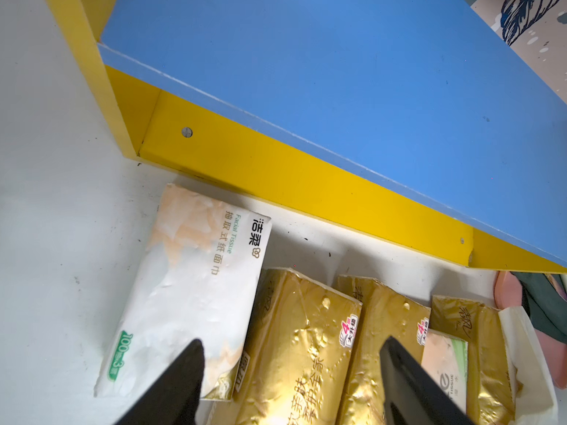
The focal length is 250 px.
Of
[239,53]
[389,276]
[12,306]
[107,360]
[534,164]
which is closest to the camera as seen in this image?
[239,53]

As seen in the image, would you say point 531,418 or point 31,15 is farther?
point 531,418

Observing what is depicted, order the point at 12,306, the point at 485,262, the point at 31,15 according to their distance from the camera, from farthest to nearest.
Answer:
the point at 485,262 → the point at 31,15 → the point at 12,306

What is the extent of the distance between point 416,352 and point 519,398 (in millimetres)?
151

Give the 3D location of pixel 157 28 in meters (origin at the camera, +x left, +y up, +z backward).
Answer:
(0.055, 0.076, -0.110)

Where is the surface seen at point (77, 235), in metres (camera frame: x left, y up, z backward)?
(0.165, -0.017, -0.206)

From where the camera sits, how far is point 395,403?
0.083 m

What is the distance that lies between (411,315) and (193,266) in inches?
8.27

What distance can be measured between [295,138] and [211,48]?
0.185ft

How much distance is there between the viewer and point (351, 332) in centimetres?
21.4

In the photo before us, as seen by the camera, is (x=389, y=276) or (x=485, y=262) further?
(x=485, y=262)

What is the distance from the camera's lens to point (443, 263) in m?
0.379

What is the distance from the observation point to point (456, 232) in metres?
0.384

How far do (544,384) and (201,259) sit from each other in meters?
0.363

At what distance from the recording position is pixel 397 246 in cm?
34.4

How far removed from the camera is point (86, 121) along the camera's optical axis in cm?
21.7

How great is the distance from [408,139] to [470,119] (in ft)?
0.282

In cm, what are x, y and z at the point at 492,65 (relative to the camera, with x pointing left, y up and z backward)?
(-20.8, 13.6, -23.3)

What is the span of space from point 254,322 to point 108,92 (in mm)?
179

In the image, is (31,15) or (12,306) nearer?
(12,306)

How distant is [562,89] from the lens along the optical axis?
0.522 metres

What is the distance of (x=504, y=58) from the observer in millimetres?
245

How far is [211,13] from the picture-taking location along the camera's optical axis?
0.396ft
